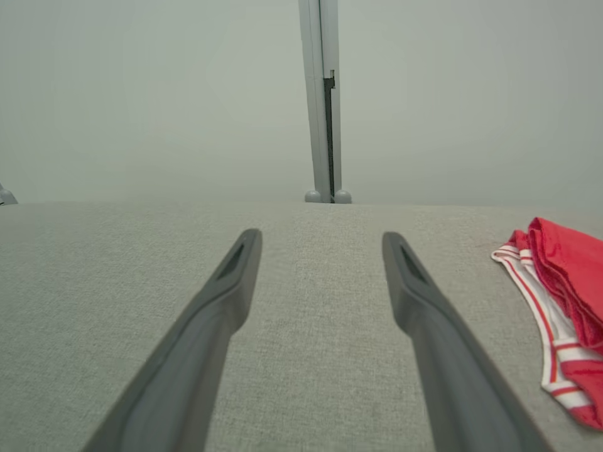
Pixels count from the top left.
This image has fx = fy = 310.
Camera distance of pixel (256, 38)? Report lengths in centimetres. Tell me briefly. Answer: 58 cm from the camera.
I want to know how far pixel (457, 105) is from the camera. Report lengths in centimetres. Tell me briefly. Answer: 56 cm from the camera.
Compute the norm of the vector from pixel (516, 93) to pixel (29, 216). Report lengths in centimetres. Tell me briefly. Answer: About 85 cm.
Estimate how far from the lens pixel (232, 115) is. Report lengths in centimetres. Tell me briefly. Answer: I'd say 67 cm.
